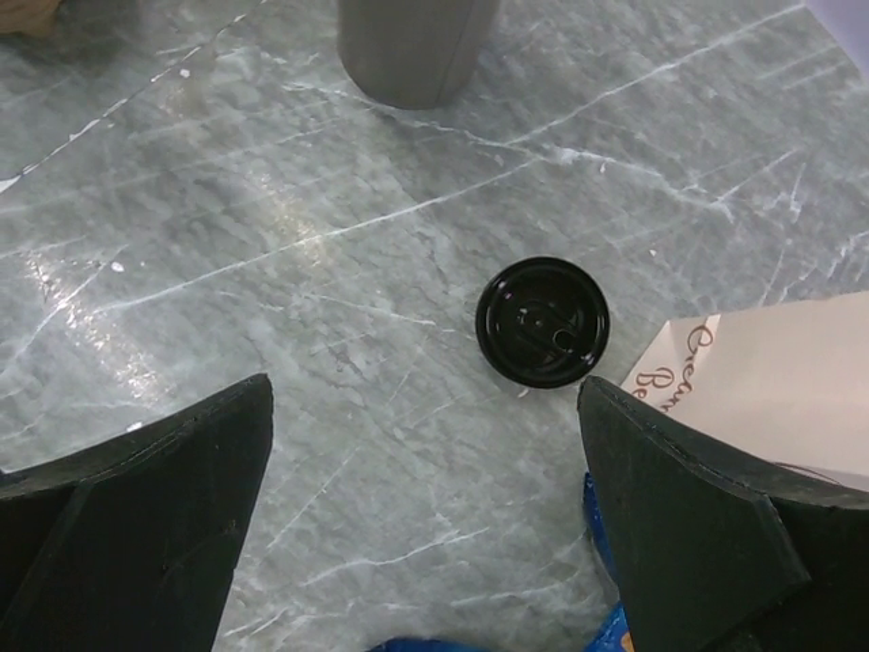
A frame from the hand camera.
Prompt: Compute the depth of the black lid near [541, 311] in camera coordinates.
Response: ~38.0cm

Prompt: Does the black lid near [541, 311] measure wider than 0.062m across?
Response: Yes

